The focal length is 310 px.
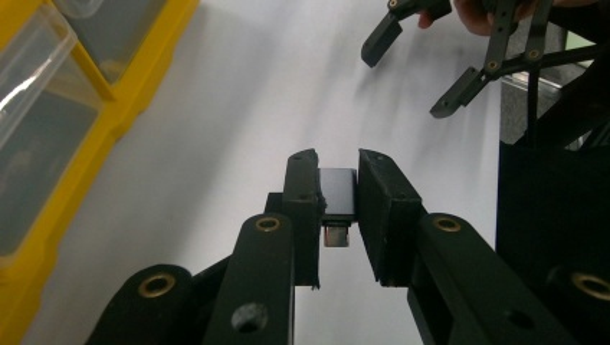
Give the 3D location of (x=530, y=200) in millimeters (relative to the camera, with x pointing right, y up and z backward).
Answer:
(195, -24, -268)

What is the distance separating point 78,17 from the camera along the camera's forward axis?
0.157m

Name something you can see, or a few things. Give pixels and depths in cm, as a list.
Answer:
- small black USB-stick-like block [337,194]: 10.0 cm

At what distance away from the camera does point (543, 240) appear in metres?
0.255

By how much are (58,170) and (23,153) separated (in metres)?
0.030

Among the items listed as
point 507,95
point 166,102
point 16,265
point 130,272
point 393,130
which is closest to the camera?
point 16,265

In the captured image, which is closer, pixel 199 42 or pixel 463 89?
pixel 463 89

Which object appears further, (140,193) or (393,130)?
(393,130)

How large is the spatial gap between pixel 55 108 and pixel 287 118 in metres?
0.153

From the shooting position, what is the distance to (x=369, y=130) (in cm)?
27.1

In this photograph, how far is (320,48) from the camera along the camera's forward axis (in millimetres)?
291

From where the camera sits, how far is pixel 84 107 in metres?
0.190

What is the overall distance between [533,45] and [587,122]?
1.098ft

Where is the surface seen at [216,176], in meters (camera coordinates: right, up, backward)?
(-0.066, -0.002, -0.234)

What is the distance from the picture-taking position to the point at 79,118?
18.9 centimetres

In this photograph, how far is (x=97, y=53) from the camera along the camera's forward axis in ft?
0.603

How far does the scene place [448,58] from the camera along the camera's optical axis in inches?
12.32
